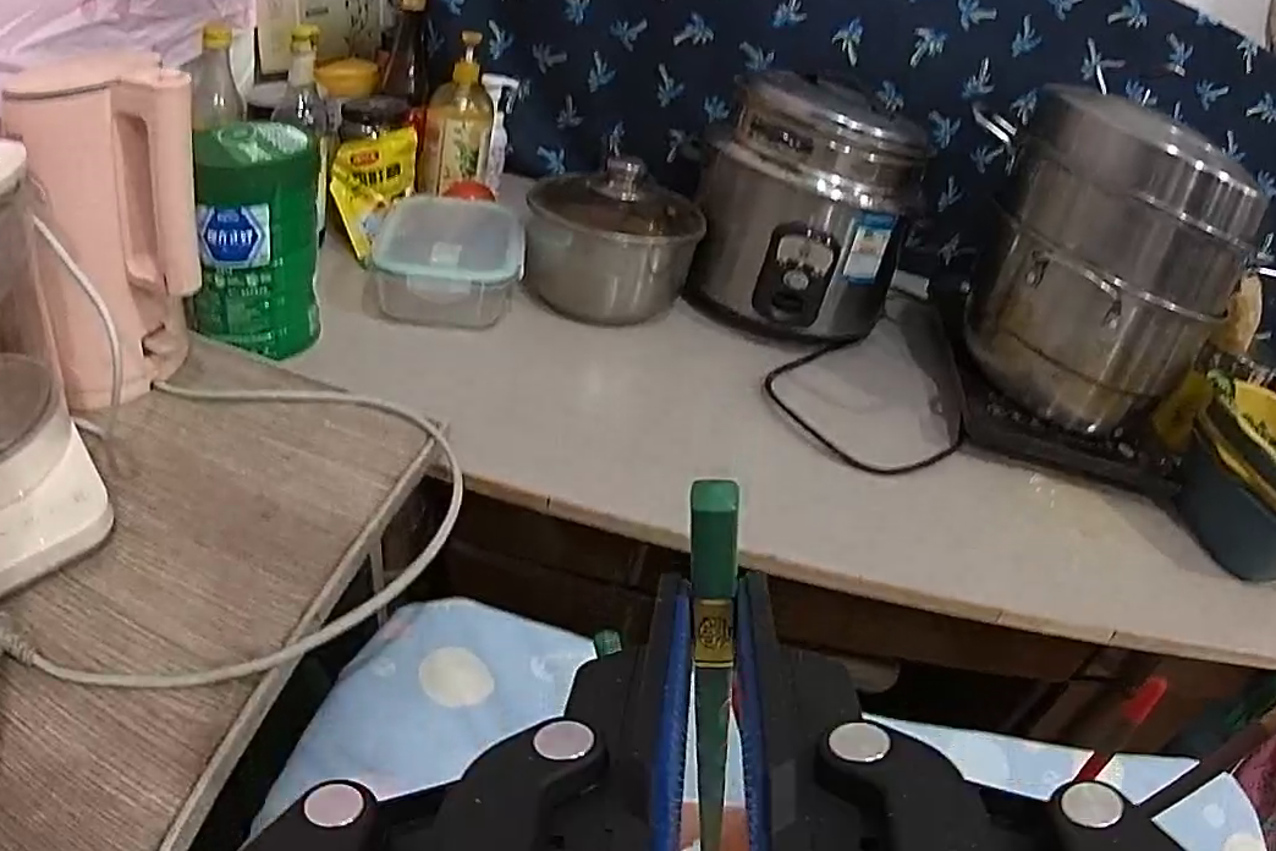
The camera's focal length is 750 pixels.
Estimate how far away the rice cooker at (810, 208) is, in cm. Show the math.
Actual size ≈ 22.1 cm
Edges: (700, 187), (906, 227)
Size in the image = √((906 − 700)² + (227 − 187)²) = 210 px
Distance from the camera = focal length × actual size / size in the image = 750 × 22.1 / 210 = 78.9 cm
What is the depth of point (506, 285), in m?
0.671
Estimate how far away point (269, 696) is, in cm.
31.9
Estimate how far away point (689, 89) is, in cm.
96.1
